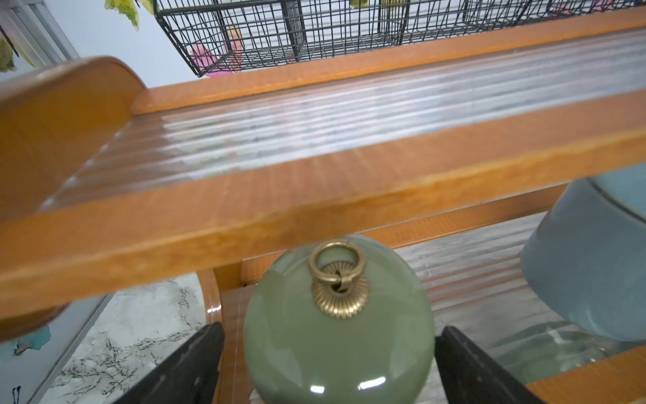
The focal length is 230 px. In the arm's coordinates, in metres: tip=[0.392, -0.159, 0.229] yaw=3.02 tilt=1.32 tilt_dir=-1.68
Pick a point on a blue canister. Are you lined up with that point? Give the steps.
Blue canister: pixel (584, 251)
Where the gripper would land if it went straight down: (326, 333)
Error right in the picture ≈ 0.146 m
Error up in the picture ≈ 0.041 m
Picture right, in the arm's axes = (cos(yaw), sin(yaw)) = (cos(3.02), sin(3.02)) = (-0.993, 0.121)
Picture up, in the arm's axes = (-sin(yaw), cos(yaw)) = (-0.121, -0.993)
Move = error right × picture right + error up × picture up = 0.146 × (-0.993, 0.121) + 0.041 × (-0.121, -0.993) = (-0.150, -0.023) m
New position = tip + move = (0.392, -0.159) + (-0.150, -0.023) = (0.242, -0.182) m
Distance to move = √((-0.150)² + (-0.023)²) = 0.152 m
Lined up (within 0.02 m)? 0.152 ≥ 0.02, so no
